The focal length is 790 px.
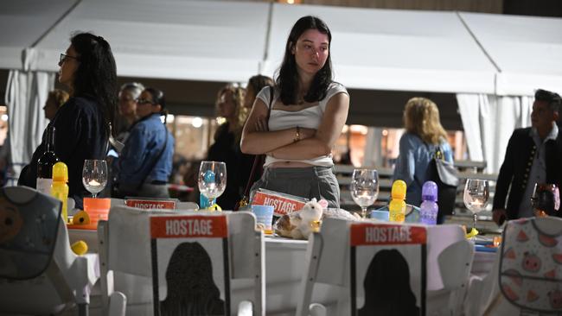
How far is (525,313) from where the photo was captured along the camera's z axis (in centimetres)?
242

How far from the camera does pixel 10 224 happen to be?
97.7 inches

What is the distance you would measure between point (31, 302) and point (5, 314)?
188 millimetres

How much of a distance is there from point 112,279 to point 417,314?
3.07 ft

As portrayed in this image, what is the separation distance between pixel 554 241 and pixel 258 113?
134 centimetres

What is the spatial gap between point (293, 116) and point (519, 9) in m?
11.3

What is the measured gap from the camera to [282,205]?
9.52 ft

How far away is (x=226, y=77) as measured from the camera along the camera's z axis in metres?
7.00

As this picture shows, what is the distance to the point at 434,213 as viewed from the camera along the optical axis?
2879 millimetres

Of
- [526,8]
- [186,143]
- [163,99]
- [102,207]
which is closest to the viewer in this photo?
[102,207]

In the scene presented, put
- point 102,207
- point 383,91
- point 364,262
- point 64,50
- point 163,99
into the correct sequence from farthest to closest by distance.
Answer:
point 383,91 → point 64,50 → point 163,99 → point 102,207 → point 364,262

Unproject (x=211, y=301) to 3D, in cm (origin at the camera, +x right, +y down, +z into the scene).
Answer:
(-20, 41, 229)

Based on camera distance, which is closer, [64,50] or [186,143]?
[64,50]

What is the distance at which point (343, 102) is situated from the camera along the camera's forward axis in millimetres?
3150

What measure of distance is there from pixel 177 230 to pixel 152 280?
166mm

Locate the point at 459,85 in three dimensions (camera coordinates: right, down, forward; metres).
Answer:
(1.62, -0.66, 7.19)

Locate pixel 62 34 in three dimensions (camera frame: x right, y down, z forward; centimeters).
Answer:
(-205, -117, 747)

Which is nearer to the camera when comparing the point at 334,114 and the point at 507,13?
the point at 334,114

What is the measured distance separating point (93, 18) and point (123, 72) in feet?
3.62

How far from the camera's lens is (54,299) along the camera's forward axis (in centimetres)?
251

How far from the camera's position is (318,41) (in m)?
3.16

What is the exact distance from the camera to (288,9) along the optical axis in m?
8.40
